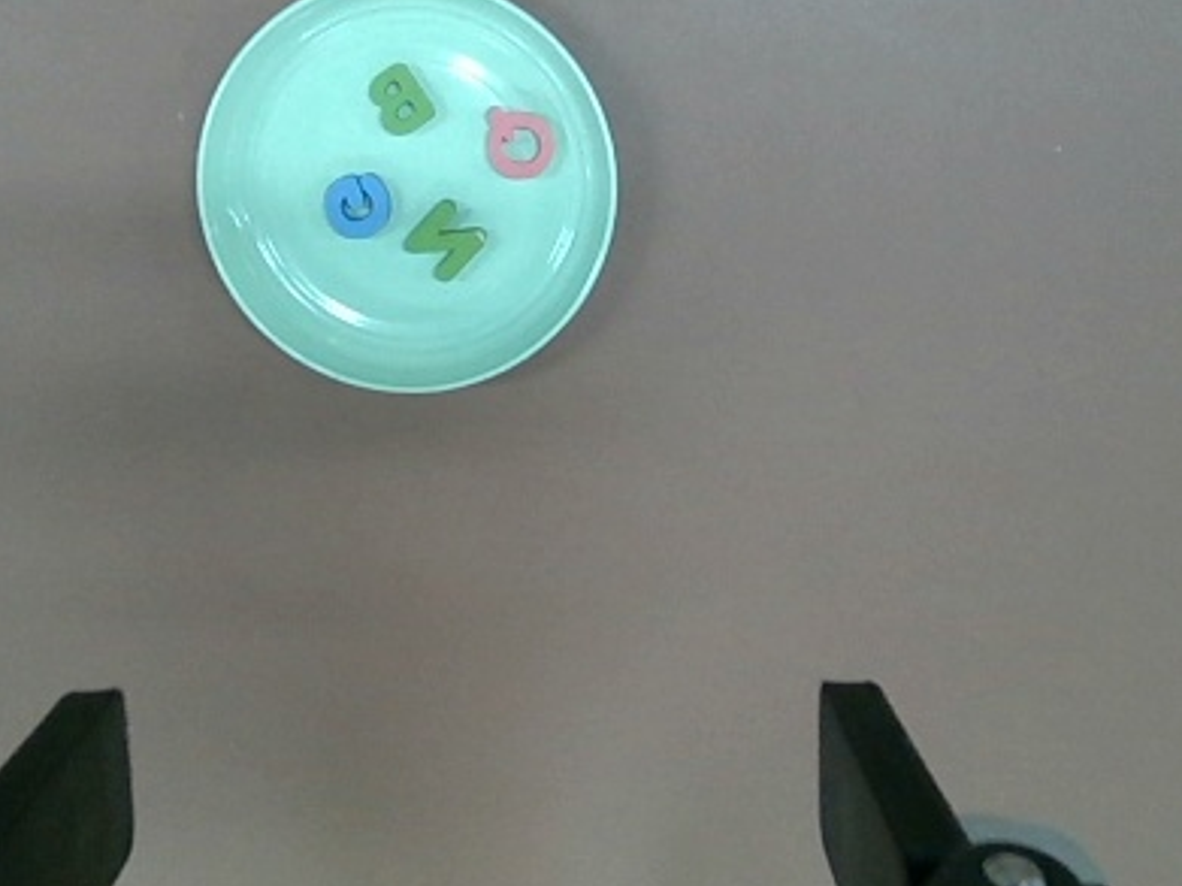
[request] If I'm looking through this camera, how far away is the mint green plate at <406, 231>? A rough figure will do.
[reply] Approx. 0.58 m
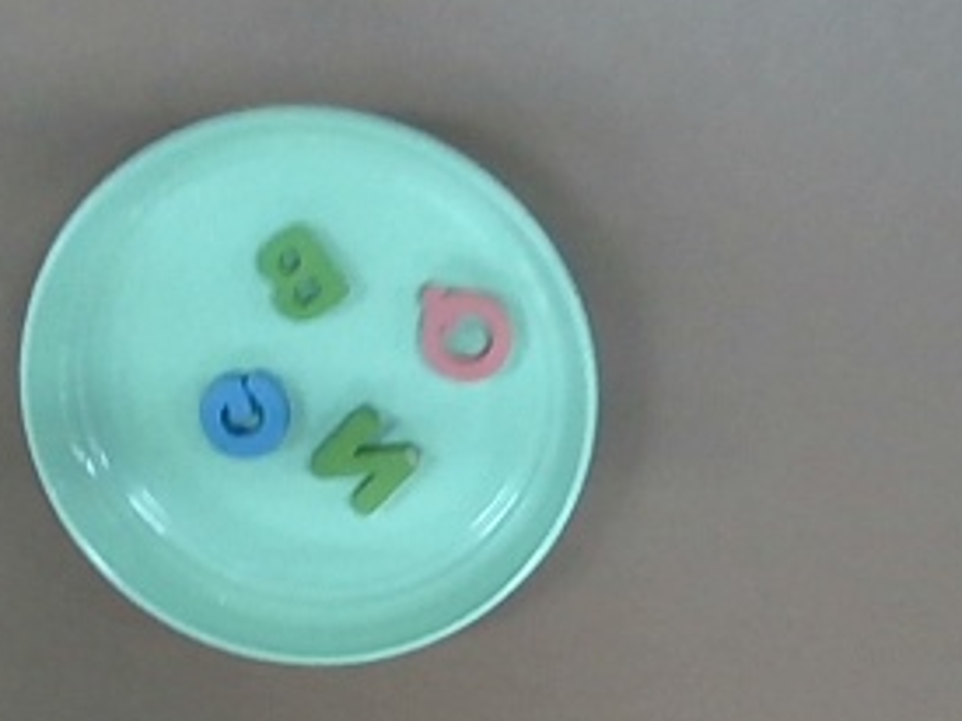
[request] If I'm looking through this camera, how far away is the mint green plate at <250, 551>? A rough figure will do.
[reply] Approx. 0.50 m
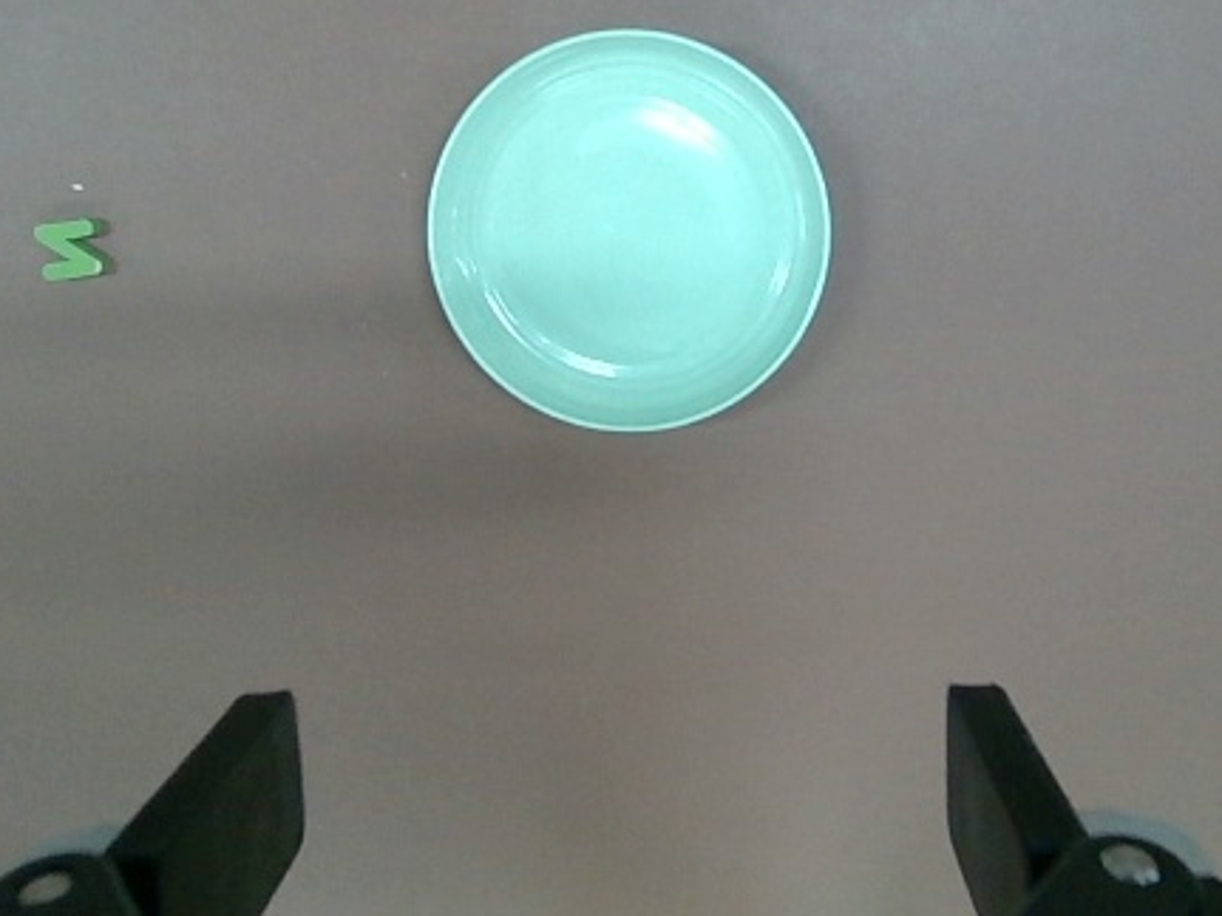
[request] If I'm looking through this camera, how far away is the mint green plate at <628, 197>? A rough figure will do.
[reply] Approx. 0.56 m
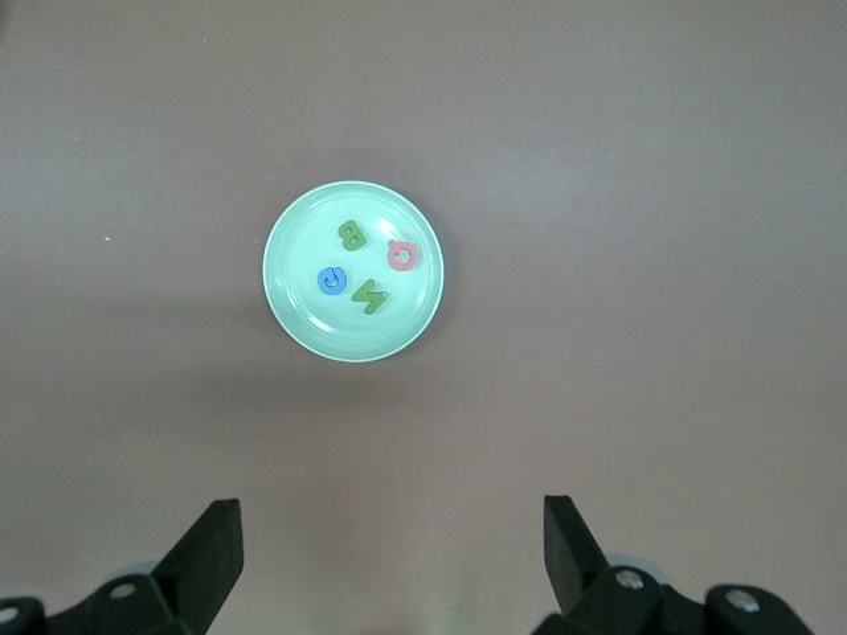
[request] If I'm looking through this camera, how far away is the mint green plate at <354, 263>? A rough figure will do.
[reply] Approx. 0.58 m
